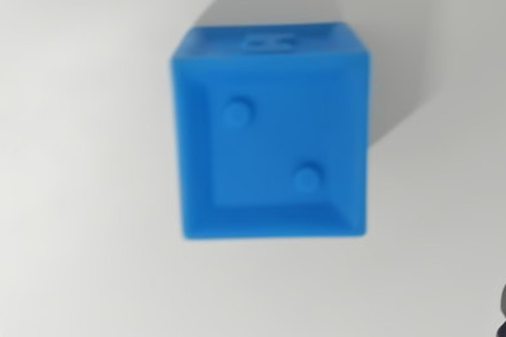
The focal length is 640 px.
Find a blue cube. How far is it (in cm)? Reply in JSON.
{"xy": [269, 95], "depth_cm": 17.1}
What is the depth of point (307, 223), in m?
0.179
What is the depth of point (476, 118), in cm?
22.5
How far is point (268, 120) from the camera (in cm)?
17.3
